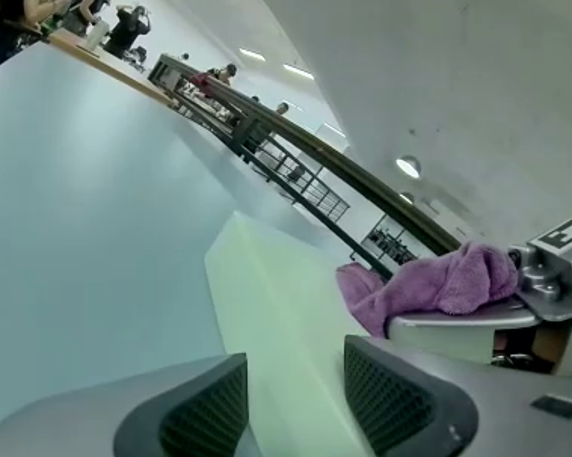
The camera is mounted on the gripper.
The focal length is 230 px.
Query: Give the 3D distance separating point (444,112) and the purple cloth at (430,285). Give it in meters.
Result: Roughly 4.467 m.
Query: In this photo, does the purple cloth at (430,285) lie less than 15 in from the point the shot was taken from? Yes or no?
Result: Yes.
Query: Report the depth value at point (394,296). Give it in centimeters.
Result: Roughly 16.3 cm.
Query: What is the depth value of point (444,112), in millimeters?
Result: Roughly 3155 mm.
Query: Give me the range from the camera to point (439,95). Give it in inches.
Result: Roughly 115.6 in.
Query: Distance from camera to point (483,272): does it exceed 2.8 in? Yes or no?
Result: Yes.
